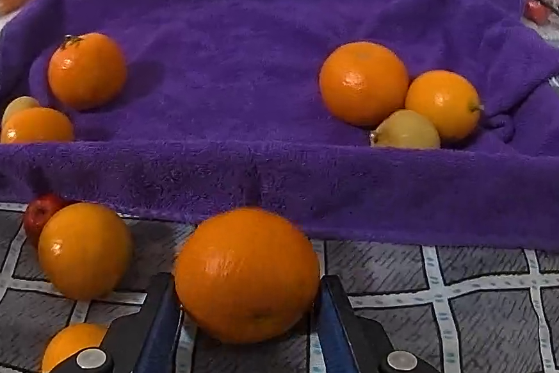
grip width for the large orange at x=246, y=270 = 4.0 cm
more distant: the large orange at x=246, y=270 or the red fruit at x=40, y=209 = the red fruit
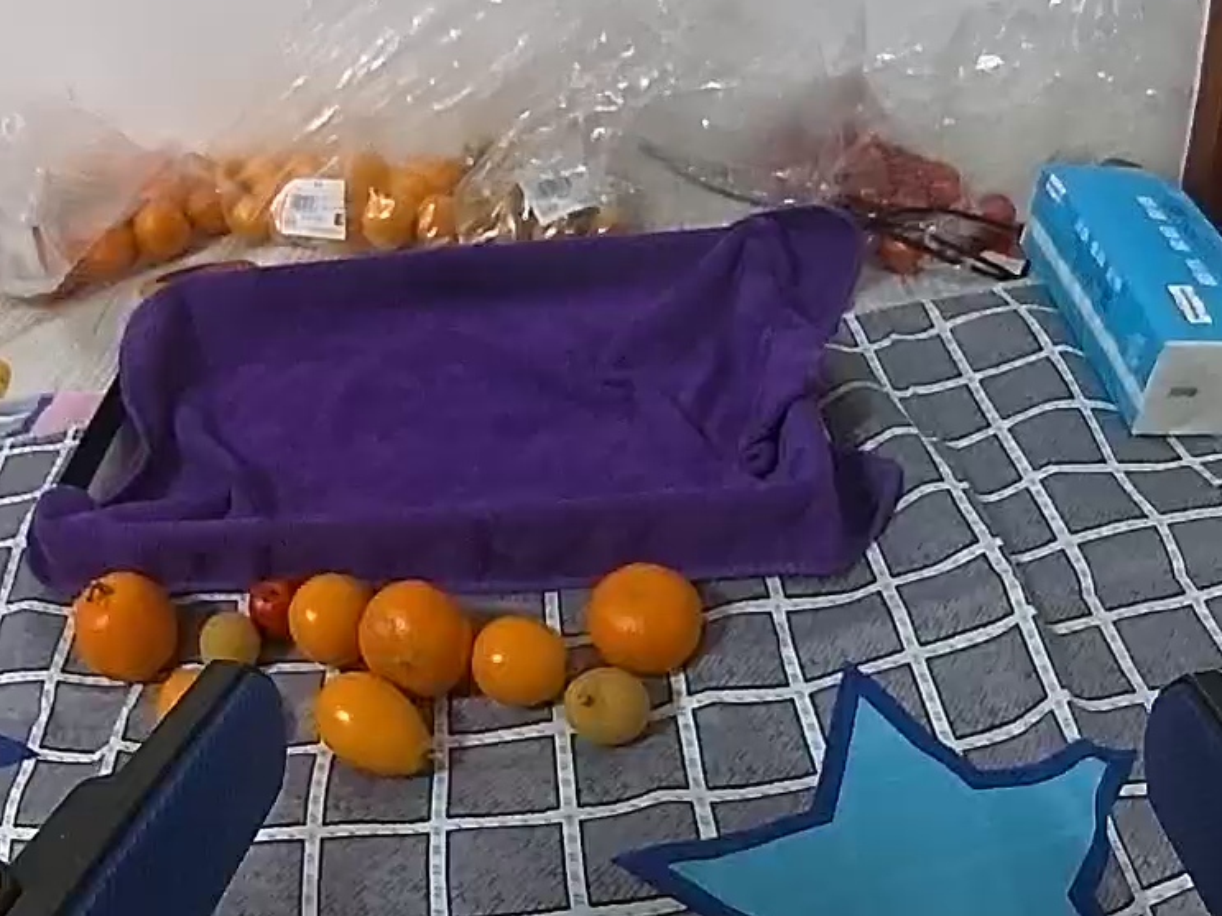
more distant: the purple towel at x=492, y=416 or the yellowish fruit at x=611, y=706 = the purple towel
